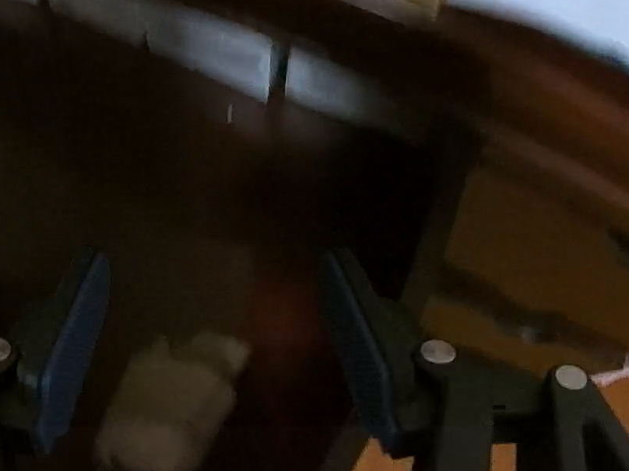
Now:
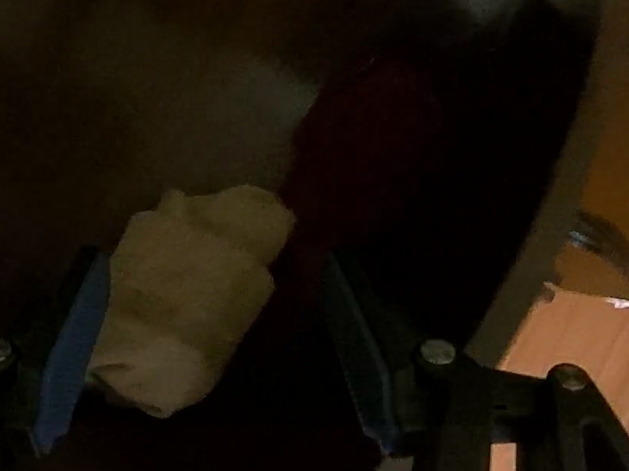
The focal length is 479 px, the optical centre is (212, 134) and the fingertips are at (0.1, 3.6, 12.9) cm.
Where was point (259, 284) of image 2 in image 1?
[226, 397]
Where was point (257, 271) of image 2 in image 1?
[224, 387]
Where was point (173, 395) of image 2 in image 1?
[171, 470]
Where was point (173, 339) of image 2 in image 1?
[165, 428]
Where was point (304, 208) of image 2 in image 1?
[255, 339]
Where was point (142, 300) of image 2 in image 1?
[142, 402]
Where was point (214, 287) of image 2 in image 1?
[193, 396]
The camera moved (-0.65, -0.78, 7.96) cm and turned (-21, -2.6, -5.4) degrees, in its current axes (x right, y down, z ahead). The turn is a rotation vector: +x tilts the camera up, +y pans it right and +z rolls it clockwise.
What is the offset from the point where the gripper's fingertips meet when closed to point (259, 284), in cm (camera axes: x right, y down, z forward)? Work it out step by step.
In image 1: (226, 397)
Lens distortion: too large to triangulate
Depth ≈ 14.8 cm
Right of the camera ≈ 1.5 cm
Down from the camera ≈ 4.8 cm
Offset = (right, down, depth) − fingertips = (1.5, 4.8, 14.8) − (0.1, 3.6, 12.9) = (1.4, 1.2, 1.9) cm
Is that point where the fingertips would close? no
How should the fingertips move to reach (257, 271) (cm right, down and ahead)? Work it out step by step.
In image 1: (224, 387)
Lens distortion: too large to triangulate
Depth ≈ 14.8 cm
Right of the camera ≈ 1.4 cm
Down from the camera ≈ 4.4 cm
Offset = (right, down, depth) − fingertips = (1.4, 4.4, 14.8) − (0.1, 3.6, 12.9) = (1.3, 0.8, 1.9) cm
Is that point where the fingertips would close? no
